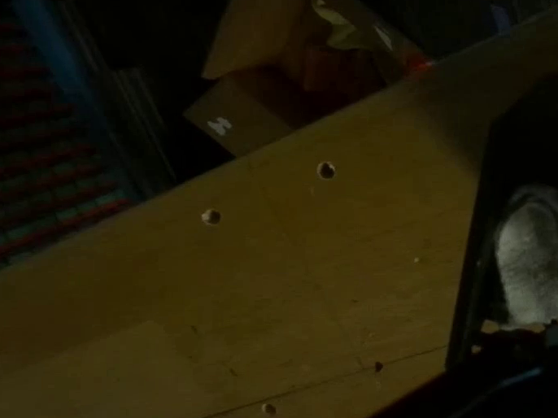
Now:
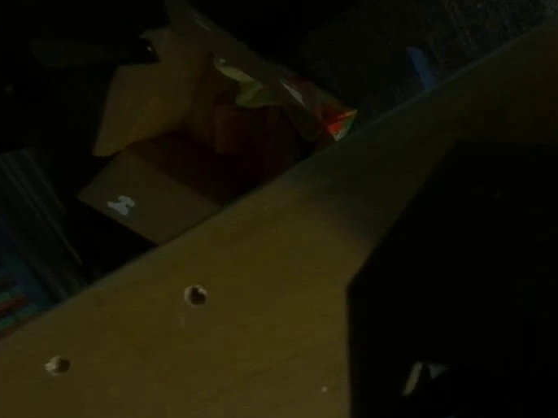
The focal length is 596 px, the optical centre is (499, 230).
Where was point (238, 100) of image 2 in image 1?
[329, 41]
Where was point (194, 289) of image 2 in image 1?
[326, 164]
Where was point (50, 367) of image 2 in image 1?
[204, 217]
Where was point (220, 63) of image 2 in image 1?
[318, 4]
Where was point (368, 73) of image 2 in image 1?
[451, 27]
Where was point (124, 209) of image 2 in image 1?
[221, 130]
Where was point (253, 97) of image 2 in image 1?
[344, 39]
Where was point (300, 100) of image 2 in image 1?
[388, 45]
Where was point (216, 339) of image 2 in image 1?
[337, 208]
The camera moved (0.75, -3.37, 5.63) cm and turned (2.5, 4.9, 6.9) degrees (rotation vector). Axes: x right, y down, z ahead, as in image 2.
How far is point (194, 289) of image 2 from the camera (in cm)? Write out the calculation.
In image 1: (326, 164)
Lens distortion: small
Without the rotation = (326, 164) rotated by (-2.5, -4.9, -6.9) degrees = (265, 214)
Disparity in y = 214 - 289 = -75 px
Pixels from centre = 214 - 230 = -16 px
Depth = (focal length * move down - pixels from centre * move ahead) / disparity = (596 * (-3.37) - (-16) * 5.63) / (-75) = (-2008.52 - (-90.08)) / (-75) = -1918.44 / (-75) = 25.6 cm
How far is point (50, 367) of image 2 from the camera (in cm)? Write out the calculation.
In image 1: (204, 217)
Lens distortion: small
Without the rotation = (204, 217) rotated by (-2.5, -4.9, -6.9) degrees = (139, 283)
Disparity in x = 139 - 50 = 89 px
Pixels from centre = 139 - 499 = -360 px
Depth = (focal length * move right - pixels from centre * move ahead) / disparity = (596 * 0.75 - (-360) * 5.63) / 89 = (447 - (-2026.8)) / 89 = 2473.8 / 89 = 27.8 cm
